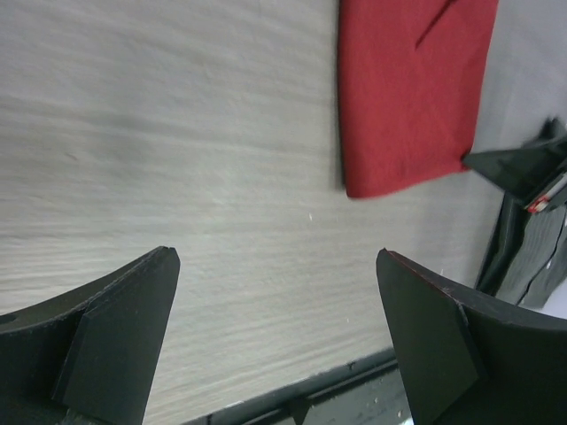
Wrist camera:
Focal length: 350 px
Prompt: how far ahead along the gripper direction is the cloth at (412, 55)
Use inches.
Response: 9.8 inches.

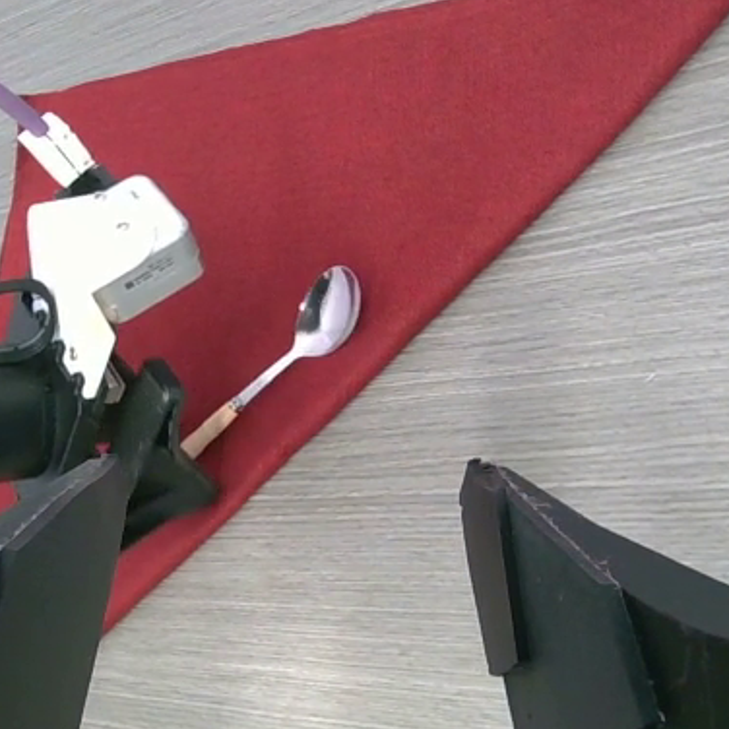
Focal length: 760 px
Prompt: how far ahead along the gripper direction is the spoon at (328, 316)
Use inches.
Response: 7.3 inches.

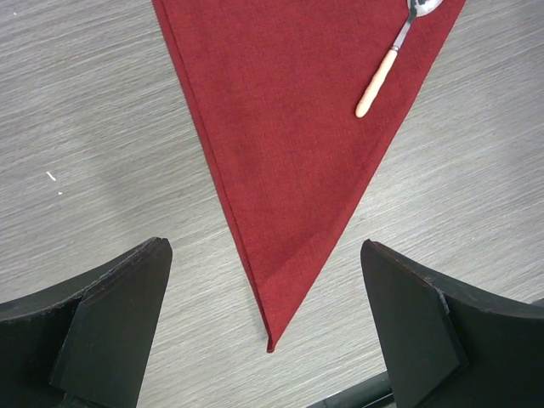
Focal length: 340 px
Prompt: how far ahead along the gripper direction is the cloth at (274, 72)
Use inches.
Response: 9.0 inches.

